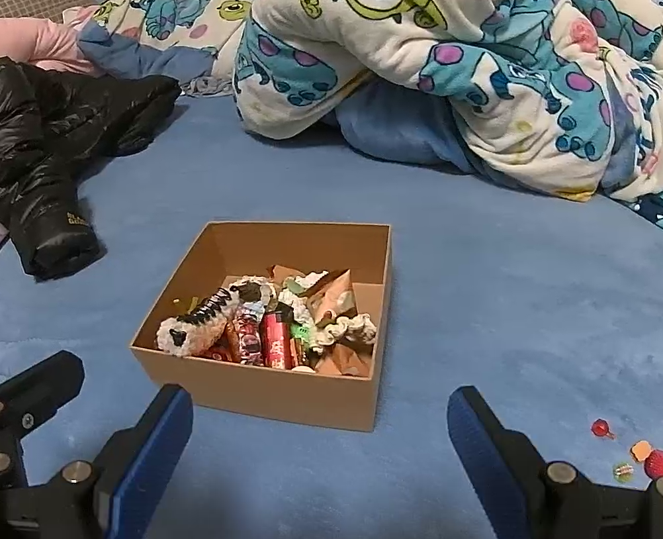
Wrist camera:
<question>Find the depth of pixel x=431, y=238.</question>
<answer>Around 19.5 inches.</answer>
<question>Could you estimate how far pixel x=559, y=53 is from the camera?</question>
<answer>Around 19.4 inches.</answer>
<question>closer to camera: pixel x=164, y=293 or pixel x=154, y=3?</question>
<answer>Pixel x=164, y=293.</answer>
